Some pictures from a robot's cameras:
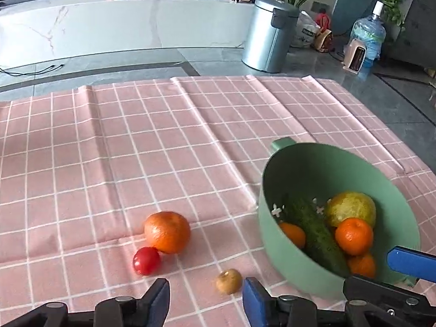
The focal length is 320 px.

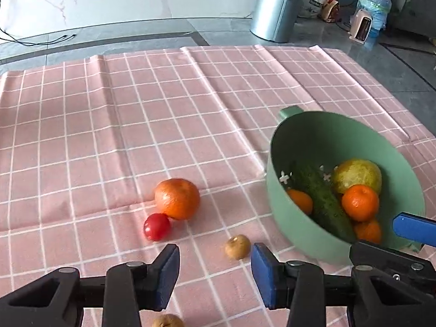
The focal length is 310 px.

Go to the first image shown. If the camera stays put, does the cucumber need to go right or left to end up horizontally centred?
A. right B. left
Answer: B
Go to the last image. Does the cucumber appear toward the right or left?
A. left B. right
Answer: B
